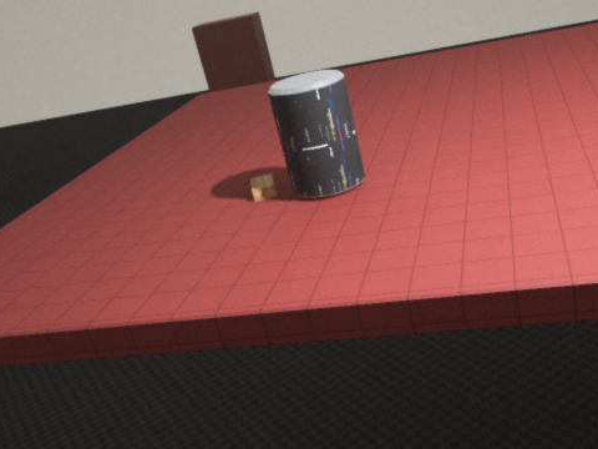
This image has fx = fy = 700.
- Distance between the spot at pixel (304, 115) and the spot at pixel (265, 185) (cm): 11
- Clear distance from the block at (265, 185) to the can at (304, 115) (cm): 2
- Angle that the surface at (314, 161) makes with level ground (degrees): 90
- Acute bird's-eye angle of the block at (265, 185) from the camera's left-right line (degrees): 84
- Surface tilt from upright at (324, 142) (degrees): 0
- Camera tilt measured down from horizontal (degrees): 21
